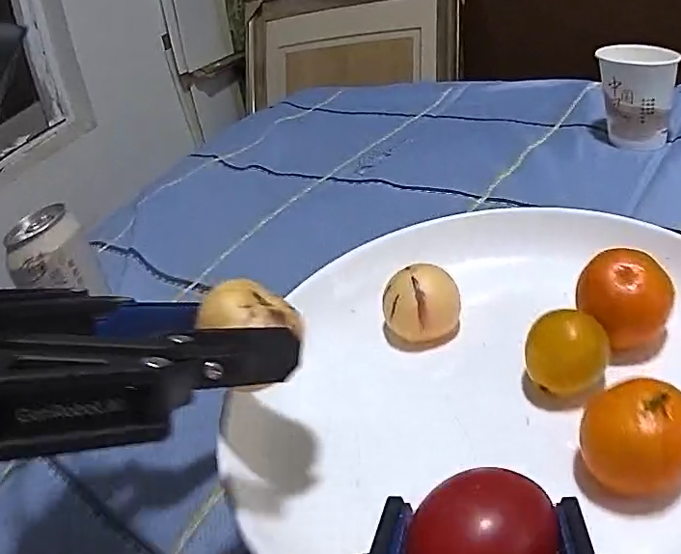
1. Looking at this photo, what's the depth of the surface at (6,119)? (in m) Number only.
1.277
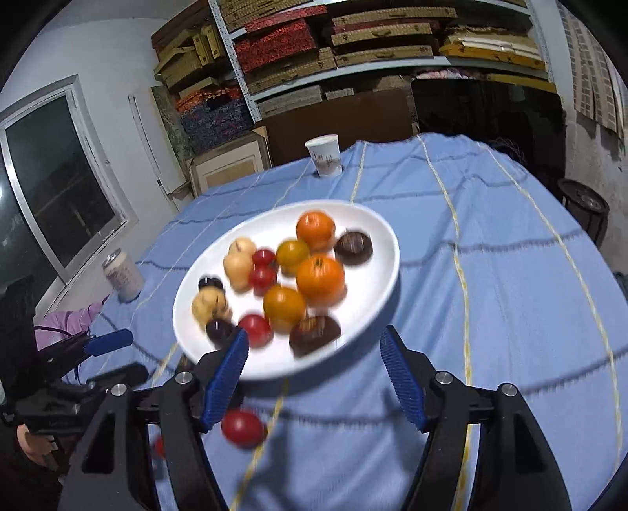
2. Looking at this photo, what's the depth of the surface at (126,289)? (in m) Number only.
0.350
